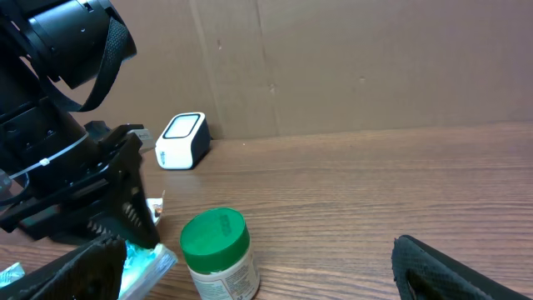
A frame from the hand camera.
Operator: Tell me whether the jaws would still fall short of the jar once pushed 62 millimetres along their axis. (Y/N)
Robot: Y
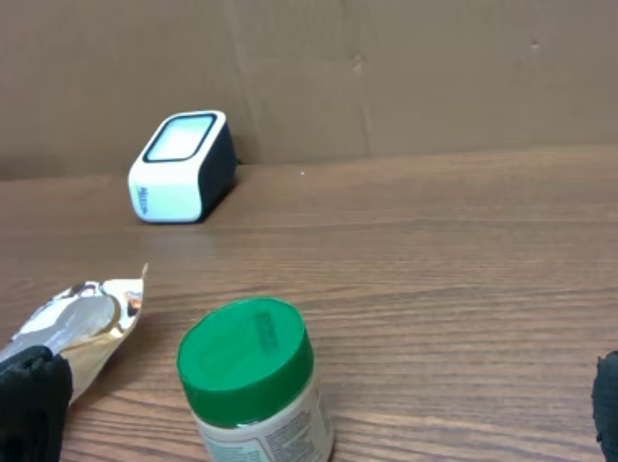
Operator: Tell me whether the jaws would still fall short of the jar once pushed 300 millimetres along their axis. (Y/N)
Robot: N
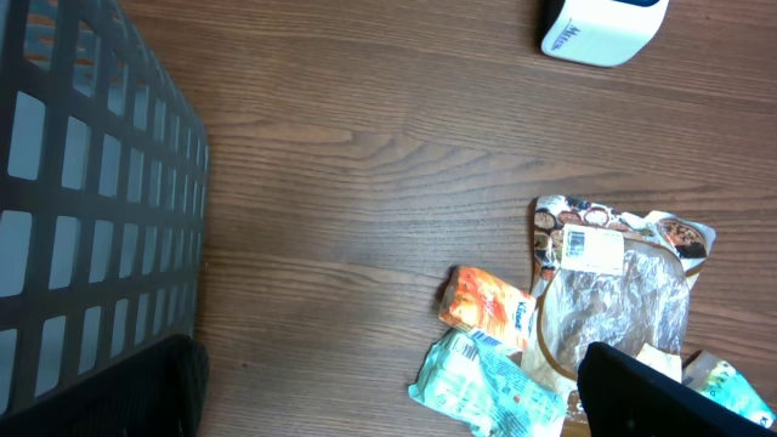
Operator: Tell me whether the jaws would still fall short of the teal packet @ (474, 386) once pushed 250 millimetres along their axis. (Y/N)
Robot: N
